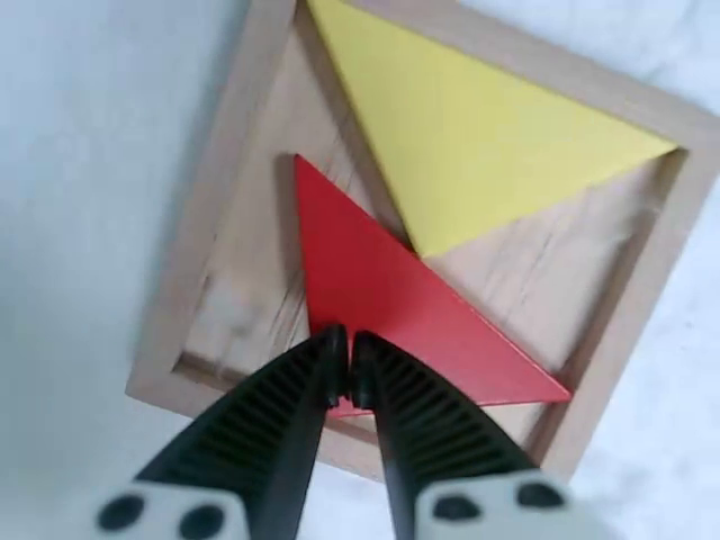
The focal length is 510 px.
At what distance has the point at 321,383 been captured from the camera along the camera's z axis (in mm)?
114

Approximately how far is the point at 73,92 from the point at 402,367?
0.115m

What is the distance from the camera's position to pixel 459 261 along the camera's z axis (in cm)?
15.2

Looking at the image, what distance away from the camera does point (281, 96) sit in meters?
0.143

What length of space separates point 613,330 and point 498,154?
0.206ft

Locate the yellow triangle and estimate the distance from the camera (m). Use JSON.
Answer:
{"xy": [471, 135], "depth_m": 0.142}

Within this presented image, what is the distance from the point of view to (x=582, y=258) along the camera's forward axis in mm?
154

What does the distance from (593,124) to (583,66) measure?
16mm

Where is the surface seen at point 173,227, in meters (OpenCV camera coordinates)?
(-0.052, -0.010, 0.147)

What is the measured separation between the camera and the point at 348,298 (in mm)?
148

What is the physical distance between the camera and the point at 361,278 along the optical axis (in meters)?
0.147

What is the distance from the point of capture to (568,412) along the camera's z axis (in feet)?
0.509

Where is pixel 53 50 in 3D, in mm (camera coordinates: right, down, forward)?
(-81, -57, 138)

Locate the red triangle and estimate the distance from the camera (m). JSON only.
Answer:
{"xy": [393, 303], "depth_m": 0.148}

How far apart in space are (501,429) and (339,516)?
0.096 m

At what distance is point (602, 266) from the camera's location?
155mm

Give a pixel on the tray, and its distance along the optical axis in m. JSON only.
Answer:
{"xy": [633, 314], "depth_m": 0.153}
